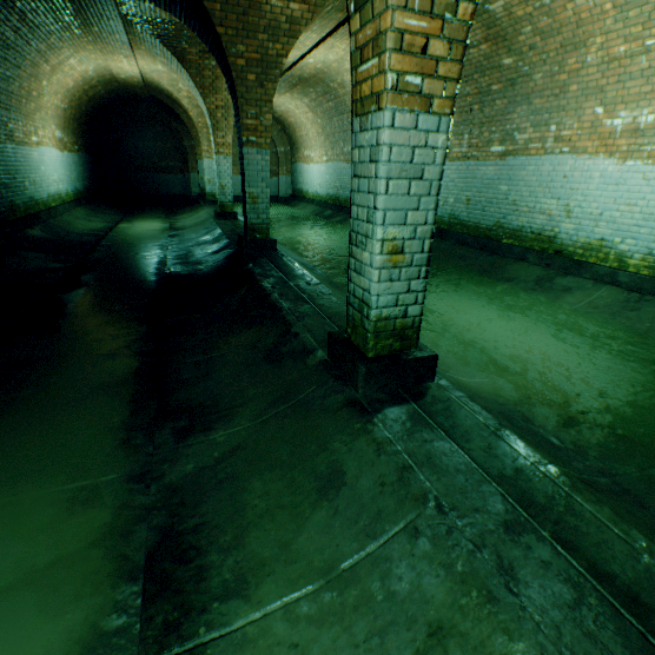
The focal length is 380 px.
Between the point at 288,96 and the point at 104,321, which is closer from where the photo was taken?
the point at 104,321

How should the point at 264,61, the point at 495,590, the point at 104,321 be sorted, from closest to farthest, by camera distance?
the point at 495,590
the point at 104,321
the point at 264,61

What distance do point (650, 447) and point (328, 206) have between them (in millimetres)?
14711

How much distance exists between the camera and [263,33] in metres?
5.48

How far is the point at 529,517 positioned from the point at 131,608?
1.89m

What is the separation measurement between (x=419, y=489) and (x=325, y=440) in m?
0.70

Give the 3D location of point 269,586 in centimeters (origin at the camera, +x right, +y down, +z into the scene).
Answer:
(-26, 116, 177)

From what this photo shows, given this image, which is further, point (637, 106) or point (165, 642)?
point (637, 106)

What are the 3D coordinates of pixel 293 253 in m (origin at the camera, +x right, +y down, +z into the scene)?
(-0.74, -1.66, 8.34)

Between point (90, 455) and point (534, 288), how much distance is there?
648 cm

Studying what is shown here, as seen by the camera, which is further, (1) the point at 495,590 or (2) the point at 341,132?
(2) the point at 341,132

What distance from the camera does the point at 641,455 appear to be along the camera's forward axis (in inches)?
106

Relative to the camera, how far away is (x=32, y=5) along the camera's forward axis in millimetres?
6699

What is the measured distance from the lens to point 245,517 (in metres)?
2.10

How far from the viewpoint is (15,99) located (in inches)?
337

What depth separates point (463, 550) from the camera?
1609mm

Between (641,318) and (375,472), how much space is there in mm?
4918

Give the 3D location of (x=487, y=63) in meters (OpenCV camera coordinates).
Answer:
(3.01, -4.99, 6.82)

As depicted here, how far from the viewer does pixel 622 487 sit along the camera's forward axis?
7.66 ft

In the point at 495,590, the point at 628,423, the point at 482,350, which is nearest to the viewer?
the point at 495,590

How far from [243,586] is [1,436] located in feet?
7.72

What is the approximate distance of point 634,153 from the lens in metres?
5.22

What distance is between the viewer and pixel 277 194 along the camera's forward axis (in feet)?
70.3
